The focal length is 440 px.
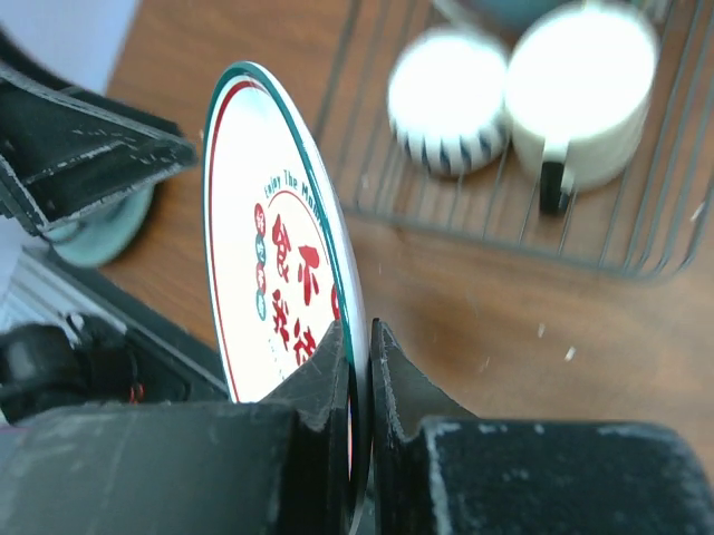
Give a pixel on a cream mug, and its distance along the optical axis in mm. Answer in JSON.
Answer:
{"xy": [580, 84], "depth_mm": 254}

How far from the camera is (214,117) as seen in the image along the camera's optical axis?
209mm

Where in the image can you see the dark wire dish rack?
(625, 262)

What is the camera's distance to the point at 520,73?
0.27 m

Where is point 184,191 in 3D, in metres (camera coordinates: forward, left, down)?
(0.530, 0.220, -0.101)

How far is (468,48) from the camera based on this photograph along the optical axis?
0.32 meters

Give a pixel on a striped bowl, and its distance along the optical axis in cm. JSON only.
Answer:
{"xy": [446, 100], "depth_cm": 32.2}

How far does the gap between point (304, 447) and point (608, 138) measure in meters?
0.29

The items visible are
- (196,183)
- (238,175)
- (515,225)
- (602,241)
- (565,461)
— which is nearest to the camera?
(565,461)

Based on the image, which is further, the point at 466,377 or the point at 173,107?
the point at 173,107

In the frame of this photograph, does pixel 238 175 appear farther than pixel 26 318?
No

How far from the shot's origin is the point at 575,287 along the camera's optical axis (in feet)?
1.13

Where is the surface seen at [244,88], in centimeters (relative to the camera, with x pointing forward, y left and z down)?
(17.6, 4.9, -7.5)

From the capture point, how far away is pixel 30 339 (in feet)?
1.35

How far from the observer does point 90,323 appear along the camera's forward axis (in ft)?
1.86

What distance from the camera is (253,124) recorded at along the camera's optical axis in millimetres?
192

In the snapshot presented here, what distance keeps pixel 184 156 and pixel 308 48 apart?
0.31 meters

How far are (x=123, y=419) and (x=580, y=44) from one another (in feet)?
1.00

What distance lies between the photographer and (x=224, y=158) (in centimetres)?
21.8

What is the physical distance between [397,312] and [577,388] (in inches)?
6.25
